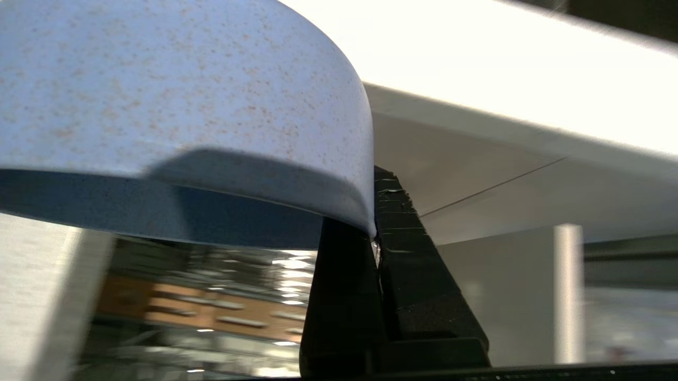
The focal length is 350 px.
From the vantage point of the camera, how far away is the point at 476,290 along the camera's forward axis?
43.9cm
